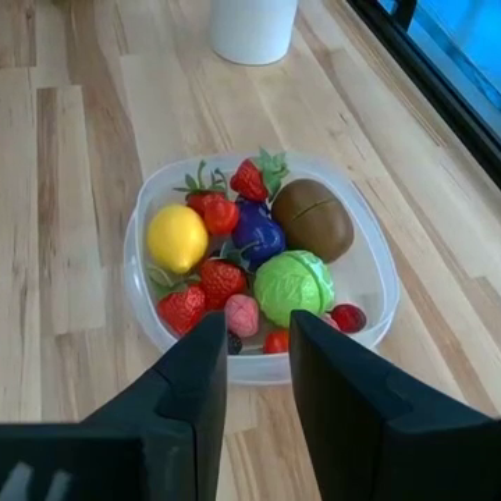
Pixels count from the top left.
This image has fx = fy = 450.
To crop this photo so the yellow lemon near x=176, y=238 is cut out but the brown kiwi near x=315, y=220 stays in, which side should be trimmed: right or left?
left
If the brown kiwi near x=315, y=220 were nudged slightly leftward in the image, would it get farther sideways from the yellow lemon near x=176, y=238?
no
